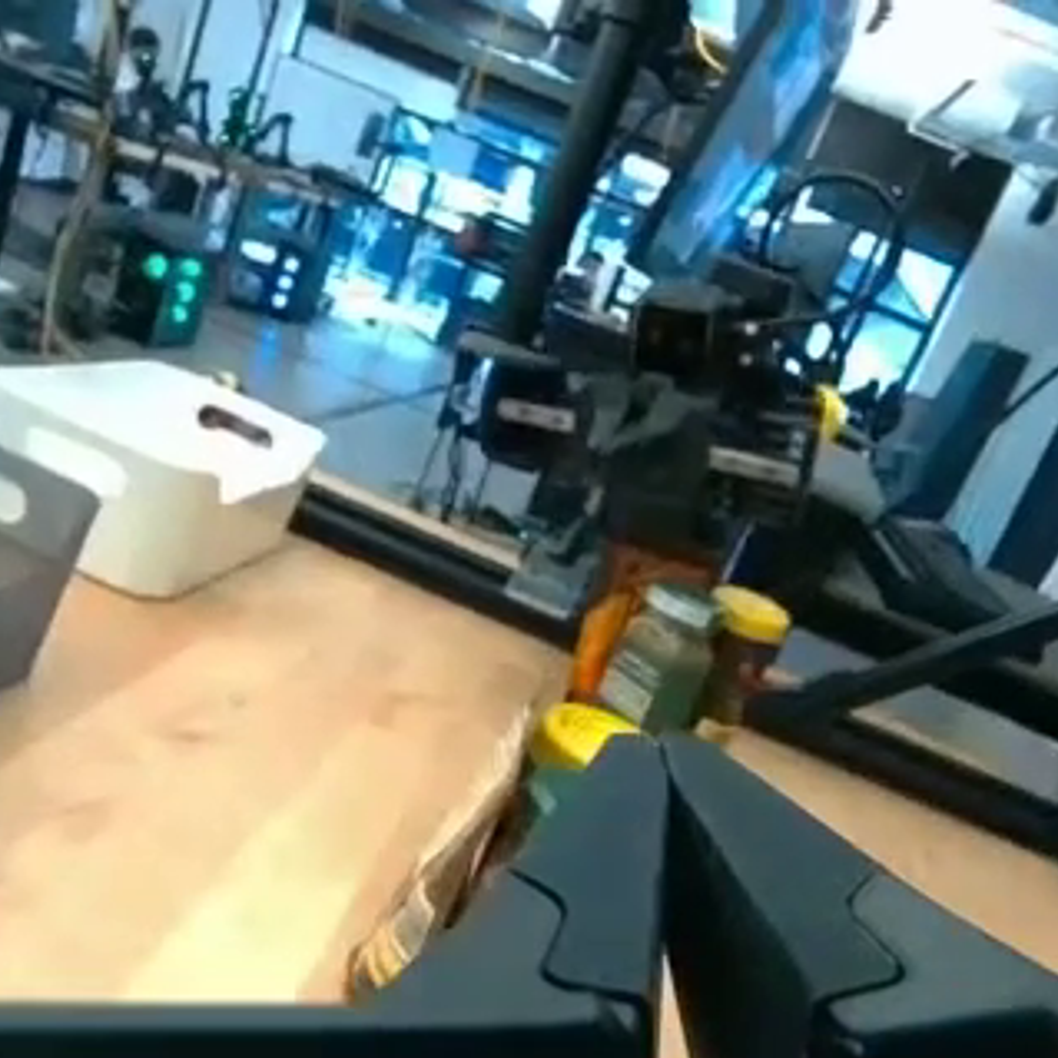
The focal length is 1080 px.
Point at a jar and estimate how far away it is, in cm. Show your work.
Position in the image: (655, 674)
Edges: (620, 644), (708, 673)
Apparent size = √((708 - 620)² + (673 - 644)²) = 93 px
True size ≈ 5.3 cm
Depth = focal length × true size / apparent size = 1080 × 5.3 / 93 = 61.5 cm
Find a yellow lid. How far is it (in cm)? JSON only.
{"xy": [751, 615], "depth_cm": 61.8}
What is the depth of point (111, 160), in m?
4.33
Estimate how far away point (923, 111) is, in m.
4.73
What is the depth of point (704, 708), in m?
0.62
